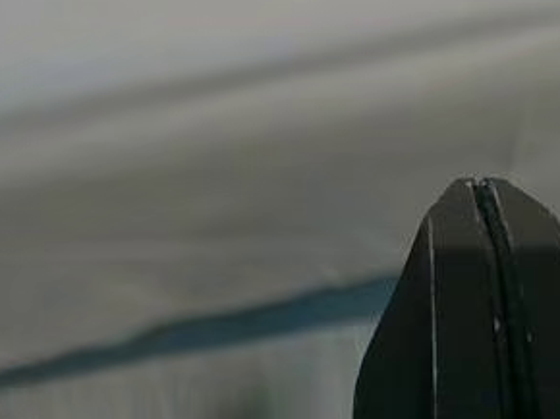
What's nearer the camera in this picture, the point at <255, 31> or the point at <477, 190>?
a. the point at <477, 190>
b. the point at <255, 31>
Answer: a
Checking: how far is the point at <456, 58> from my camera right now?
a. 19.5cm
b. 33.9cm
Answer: b
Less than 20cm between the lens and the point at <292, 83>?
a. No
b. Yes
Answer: a
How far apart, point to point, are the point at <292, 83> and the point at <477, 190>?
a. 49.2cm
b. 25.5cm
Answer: b
